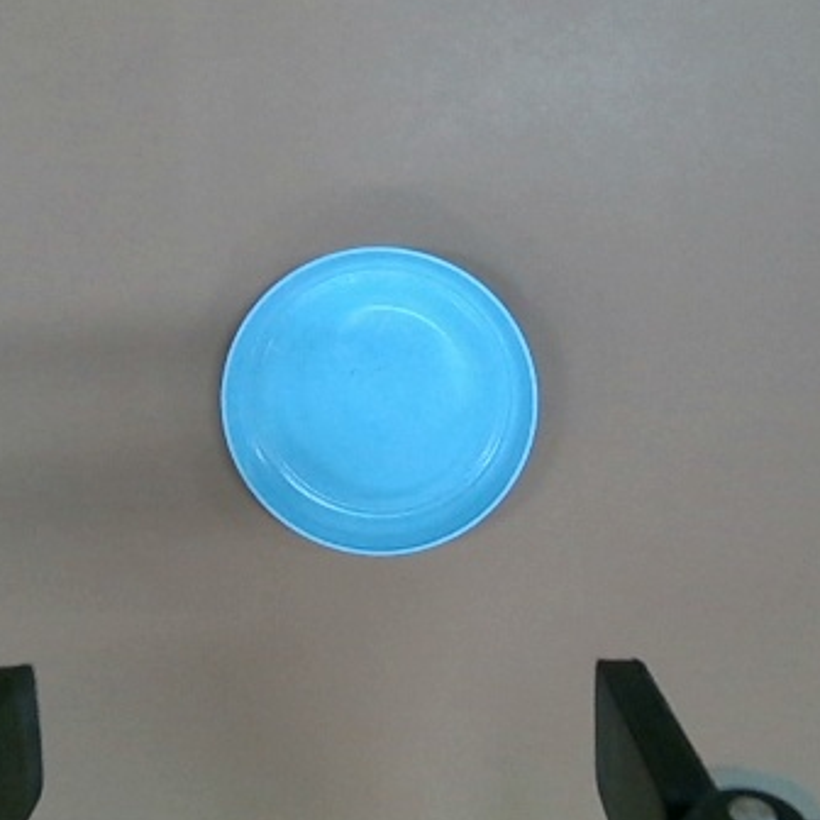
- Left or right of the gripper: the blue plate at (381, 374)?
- right
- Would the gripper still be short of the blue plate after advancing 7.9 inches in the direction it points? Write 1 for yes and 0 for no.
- 1
